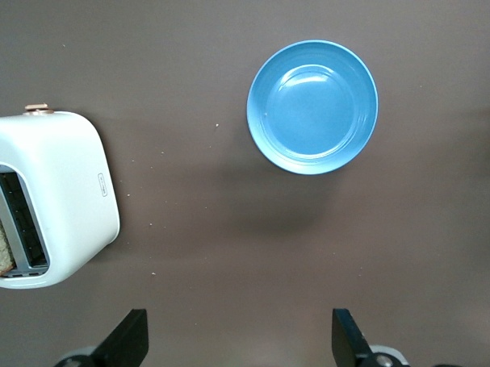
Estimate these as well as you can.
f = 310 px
**If the camera had to dodge the toaster, which way should it dodge, left or right?**
right

**For someone standing in front of the camera and facing it, is the toaster to their right or left?**
right

